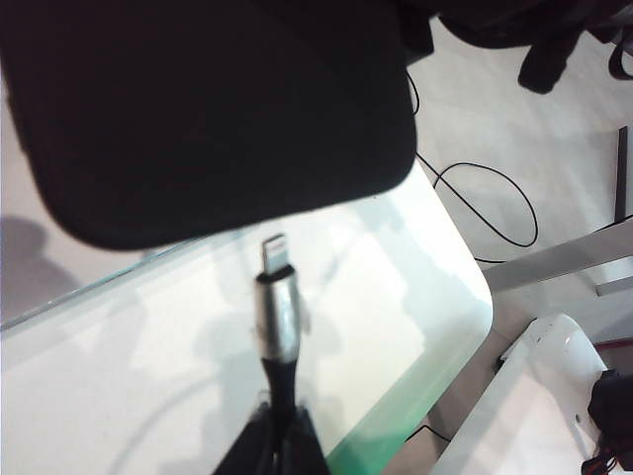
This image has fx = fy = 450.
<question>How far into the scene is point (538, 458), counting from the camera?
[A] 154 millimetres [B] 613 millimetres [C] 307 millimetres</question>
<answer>C</answer>
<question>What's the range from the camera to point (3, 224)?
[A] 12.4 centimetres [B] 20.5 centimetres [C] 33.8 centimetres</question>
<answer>B</answer>
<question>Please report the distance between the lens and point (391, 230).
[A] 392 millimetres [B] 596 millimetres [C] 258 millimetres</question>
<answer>A</answer>
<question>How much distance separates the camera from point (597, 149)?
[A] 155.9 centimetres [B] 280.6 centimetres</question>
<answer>B</answer>
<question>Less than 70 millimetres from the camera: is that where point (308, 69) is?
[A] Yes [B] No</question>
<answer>B</answer>
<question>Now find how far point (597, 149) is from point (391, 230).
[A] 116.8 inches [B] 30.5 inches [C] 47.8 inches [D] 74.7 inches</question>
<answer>A</answer>
